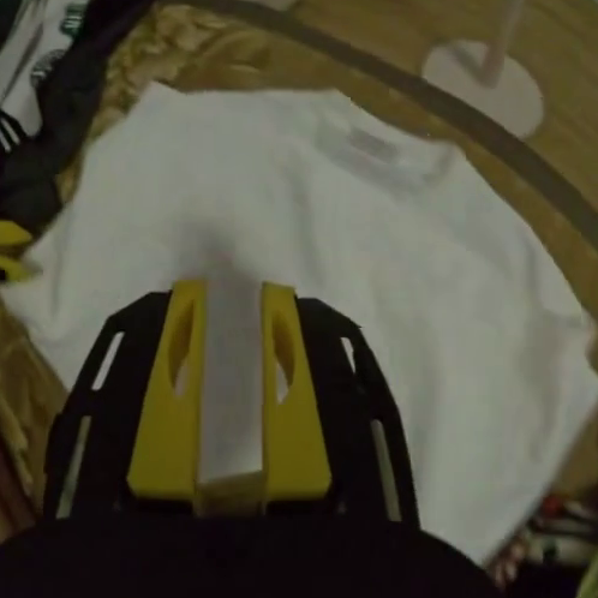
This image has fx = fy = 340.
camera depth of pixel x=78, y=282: 41.7 cm
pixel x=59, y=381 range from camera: 41.2 cm
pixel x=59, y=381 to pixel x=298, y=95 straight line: 53.9 cm
